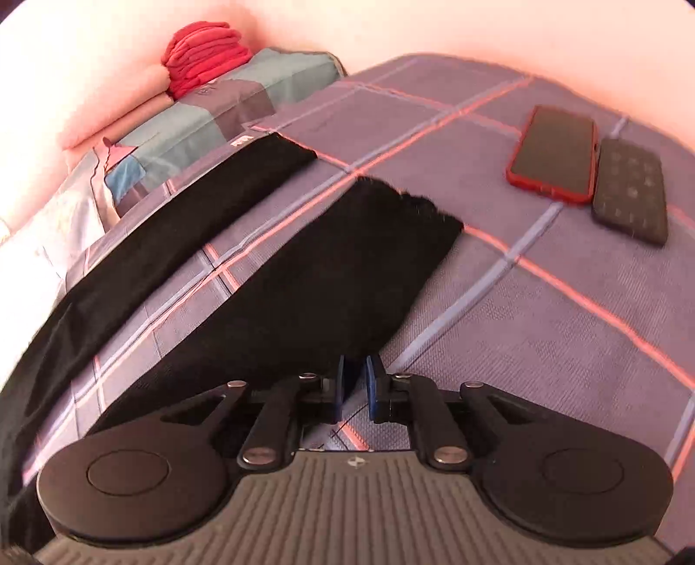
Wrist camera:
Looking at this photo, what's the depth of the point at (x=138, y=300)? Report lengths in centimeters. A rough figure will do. Estimated at 26 cm.
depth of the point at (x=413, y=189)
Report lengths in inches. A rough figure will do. Somewhere near 10 in.
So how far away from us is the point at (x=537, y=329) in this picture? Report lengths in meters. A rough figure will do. Maybe 0.16 m.
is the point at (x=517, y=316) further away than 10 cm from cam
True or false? True
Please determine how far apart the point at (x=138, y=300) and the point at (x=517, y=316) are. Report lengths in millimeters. roughly 310 mm
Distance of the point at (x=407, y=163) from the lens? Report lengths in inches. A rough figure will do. About 11 in.
